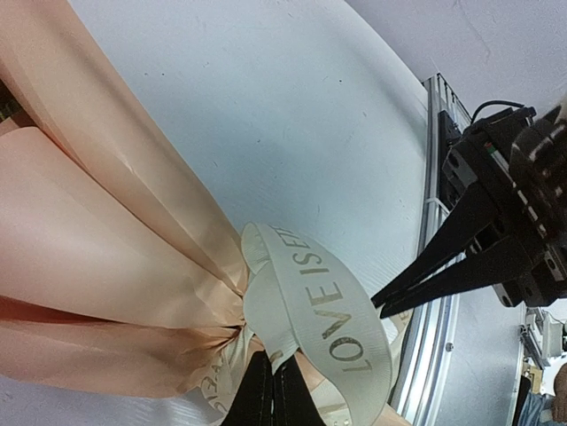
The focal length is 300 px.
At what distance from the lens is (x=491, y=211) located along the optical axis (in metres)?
0.11

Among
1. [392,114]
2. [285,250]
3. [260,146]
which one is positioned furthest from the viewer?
[392,114]

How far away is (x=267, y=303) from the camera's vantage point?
8.8 cm

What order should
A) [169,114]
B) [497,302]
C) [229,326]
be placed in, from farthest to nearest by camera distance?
[497,302] → [169,114] → [229,326]

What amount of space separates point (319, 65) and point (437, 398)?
0.40 meters

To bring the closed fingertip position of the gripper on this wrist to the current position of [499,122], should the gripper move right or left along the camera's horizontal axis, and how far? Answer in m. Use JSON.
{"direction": "right", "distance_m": 0.114}

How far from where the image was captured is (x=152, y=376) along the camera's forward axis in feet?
0.35

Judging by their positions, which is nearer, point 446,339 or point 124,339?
point 124,339

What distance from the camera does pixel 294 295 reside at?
82 mm

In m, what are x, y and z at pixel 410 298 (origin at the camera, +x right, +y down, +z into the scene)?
(0.063, 0.043, 0.128)

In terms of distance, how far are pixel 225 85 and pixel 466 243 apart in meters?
0.20

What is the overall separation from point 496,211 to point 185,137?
0.19 metres

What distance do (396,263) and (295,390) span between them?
25.4 centimetres

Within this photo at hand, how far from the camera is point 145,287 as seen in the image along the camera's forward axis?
0.09 meters

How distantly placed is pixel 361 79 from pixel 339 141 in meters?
0.12

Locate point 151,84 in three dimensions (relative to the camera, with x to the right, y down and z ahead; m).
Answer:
(-0.089, -0.088, 0.191)

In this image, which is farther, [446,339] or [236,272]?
[446,339]

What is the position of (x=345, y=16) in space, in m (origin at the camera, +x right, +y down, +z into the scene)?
(0.104, -0.288, 0.385)

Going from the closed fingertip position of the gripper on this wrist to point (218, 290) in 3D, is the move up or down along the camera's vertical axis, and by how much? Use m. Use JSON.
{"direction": "up", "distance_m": 0.020}

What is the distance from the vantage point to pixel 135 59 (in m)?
0.19

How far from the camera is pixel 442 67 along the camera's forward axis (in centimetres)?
46.6

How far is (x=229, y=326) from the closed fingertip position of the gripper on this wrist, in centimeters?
3.0

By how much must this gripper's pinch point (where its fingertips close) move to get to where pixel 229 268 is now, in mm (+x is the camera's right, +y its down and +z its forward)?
(-18, -28, 21)

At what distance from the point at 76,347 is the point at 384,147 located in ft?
1.12

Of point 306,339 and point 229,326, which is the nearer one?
point 306,339

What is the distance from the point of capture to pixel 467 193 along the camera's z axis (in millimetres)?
121

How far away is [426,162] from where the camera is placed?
15.42 inches
